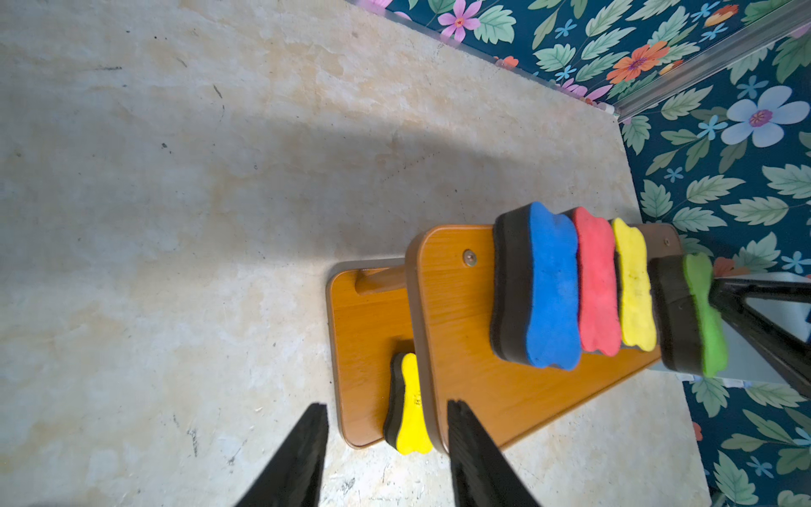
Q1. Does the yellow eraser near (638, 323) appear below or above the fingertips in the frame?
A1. above

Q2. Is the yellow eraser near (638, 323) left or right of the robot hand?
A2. right

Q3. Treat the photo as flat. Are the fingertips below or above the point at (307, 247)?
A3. below

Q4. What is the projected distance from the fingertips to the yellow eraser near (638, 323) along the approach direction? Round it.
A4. 6 centimetres

